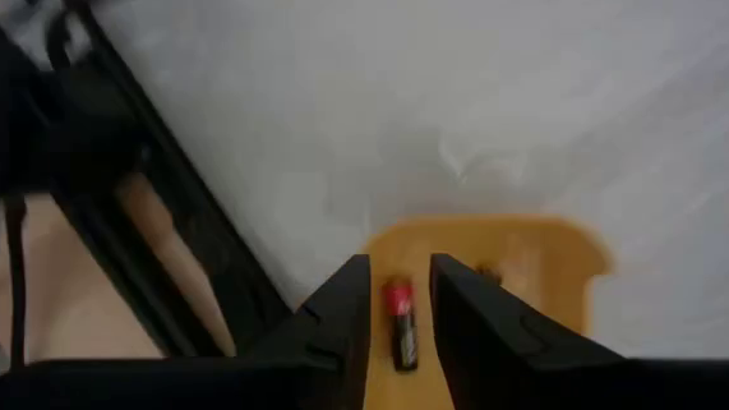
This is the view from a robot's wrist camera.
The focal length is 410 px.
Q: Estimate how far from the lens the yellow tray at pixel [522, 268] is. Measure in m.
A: 0.223 m
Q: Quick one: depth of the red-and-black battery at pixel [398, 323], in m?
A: 0.216 m
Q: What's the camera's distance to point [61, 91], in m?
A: 0.173 m
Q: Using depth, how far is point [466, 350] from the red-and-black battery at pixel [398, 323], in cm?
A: 14.2 cm
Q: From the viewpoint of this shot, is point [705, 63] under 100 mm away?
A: No
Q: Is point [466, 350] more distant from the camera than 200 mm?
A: No
